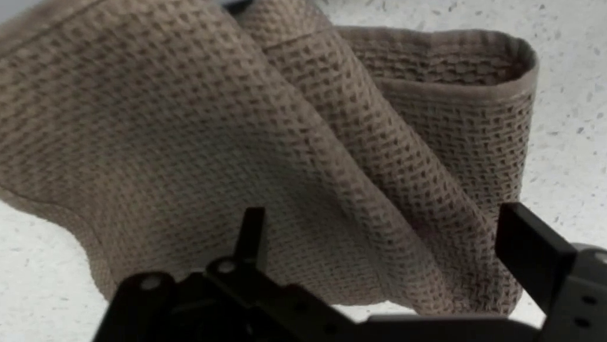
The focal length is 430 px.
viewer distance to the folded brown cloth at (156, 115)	14.4 centimeters
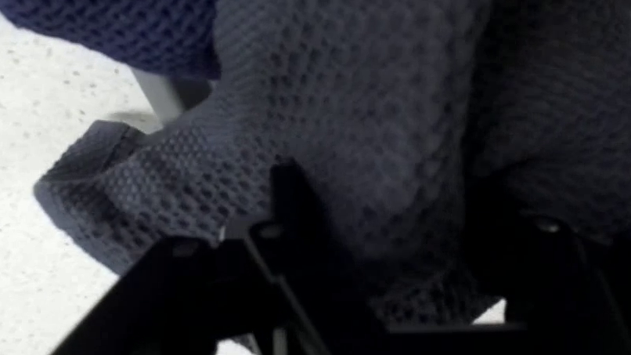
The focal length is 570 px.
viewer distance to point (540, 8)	13.7 centimeters
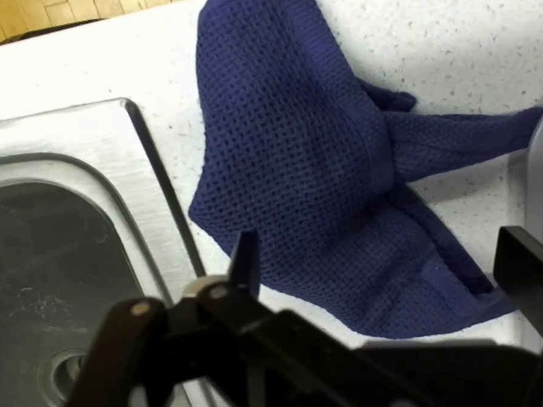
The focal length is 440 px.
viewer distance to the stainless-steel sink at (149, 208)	29.5 centimeters
